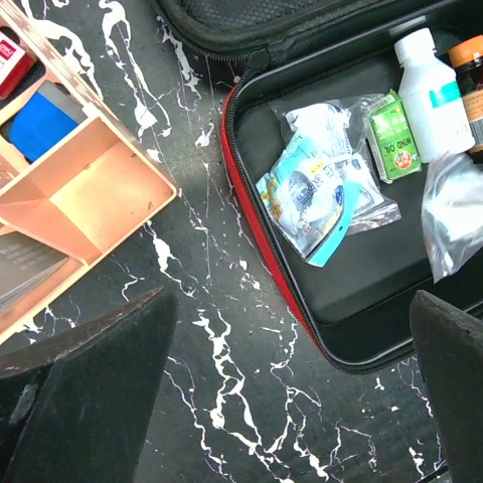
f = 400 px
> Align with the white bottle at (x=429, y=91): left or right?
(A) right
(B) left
A
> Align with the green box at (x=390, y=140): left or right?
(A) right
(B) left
A
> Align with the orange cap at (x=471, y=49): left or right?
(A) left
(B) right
B
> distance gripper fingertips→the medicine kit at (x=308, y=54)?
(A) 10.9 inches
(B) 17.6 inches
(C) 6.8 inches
C
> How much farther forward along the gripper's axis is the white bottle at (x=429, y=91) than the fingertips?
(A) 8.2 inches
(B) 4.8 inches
A
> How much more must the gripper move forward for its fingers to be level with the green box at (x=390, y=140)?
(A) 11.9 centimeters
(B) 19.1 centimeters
B
